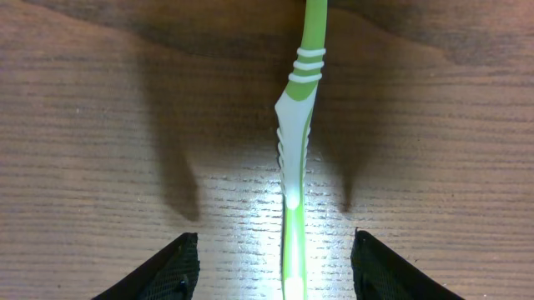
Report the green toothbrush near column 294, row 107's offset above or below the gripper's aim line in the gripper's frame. up by 4.8 cm
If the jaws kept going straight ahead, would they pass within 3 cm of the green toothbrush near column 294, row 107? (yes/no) no
